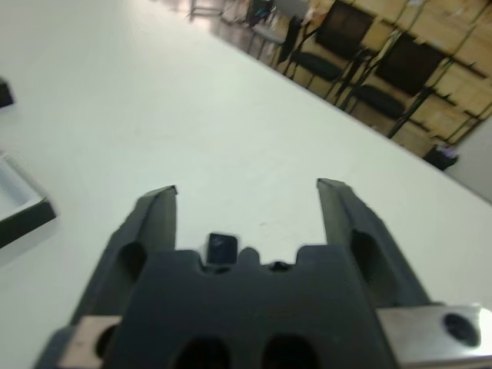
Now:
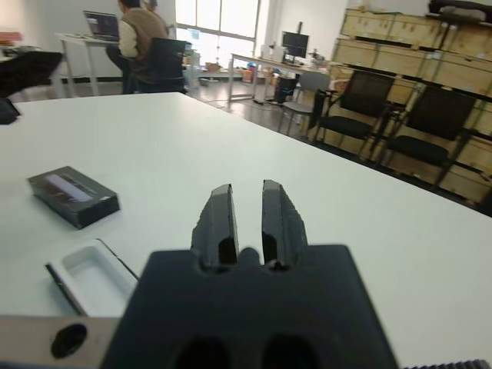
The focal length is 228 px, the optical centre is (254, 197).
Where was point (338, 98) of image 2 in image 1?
[314, 31]
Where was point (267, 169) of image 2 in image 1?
[218, 87]
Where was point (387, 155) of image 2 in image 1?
[351, 103]
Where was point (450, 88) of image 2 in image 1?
[422, 42]
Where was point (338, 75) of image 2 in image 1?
[317, 5]
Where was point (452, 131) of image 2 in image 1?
[416, 86]
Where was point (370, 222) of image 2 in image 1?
[313, 153]
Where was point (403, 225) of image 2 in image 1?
[343, 159]
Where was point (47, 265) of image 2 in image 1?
out of view
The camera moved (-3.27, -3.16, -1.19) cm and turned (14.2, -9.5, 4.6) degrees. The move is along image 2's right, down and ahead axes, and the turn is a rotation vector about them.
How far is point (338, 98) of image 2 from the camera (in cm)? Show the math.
Same point in image 1: (314, 31)
Lens distortion: small
Without the rotation = (314, 31) rotated by (-14.2, 9.5, -4.6) degrees = (335, 95)
Shift in x = 335 - 338 = -3 px, too small to triangulate
Estimated depth: about 220.1 cm
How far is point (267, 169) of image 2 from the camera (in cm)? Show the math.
Same point in image 1: (218, 87)
Lens distortion: small
Without the rotation = (218, 87) rotated by (-14.2, 9.5, -4.6) degrees = (252, 153)
Shift in y = 153 - 169 = -16 px
Pixels from centre = 153 - 197 = -44 px
Depth = (focal length * move down - pixels from centre * move ahead) / shift = (228 * (-3.16) - (-44) * (-1.19)) / (-16) = (-720.48 - 52.36) / (-16) = -772.84 / (-16) = 48.3 cm
